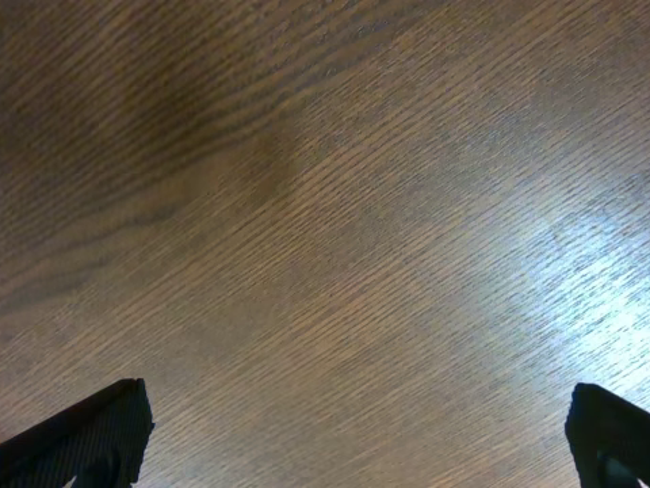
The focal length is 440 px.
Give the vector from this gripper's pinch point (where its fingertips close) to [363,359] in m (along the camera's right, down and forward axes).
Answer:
(0.012, 0.019, 0.107)

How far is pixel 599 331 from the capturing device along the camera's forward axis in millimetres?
193

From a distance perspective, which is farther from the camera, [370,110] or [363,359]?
[363,359]

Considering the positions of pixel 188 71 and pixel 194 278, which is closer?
pixel 188 71

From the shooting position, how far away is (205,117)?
176 millimetres

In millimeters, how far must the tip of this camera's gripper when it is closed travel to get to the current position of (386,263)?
100

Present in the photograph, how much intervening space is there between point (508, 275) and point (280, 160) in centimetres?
11.0

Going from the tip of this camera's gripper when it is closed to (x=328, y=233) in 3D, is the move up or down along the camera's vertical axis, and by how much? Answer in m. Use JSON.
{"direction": "up", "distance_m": 0.039}

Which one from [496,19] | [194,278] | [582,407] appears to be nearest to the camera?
[582,407]

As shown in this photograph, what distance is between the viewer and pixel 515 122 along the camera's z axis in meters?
0.171

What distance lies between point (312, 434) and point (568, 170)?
16.7 cm

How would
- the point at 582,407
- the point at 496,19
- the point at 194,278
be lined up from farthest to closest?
the point at 194,278 > the point at 496,19 > the point at 582,407

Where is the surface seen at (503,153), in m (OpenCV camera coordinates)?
(0.073, -0.037, 0.174)

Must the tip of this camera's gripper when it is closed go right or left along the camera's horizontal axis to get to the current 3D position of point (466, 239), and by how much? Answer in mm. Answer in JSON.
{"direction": "right", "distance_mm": 54}

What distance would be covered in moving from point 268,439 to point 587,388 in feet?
0.547

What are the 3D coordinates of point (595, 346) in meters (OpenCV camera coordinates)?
(0.126, 0.048, 0.195)

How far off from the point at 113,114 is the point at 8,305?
99 mm

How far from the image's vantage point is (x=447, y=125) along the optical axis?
17.2 centimetres

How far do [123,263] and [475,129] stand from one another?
0.518ft

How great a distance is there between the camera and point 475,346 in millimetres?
198

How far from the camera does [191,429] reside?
21.6 cm

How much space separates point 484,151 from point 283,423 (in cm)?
15.5

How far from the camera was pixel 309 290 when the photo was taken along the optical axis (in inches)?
7.63

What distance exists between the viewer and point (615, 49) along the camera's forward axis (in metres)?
0.162

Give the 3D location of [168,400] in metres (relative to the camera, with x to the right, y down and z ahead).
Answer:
(-0.073, 0.074, 0.212)

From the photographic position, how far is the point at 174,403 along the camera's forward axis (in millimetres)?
212
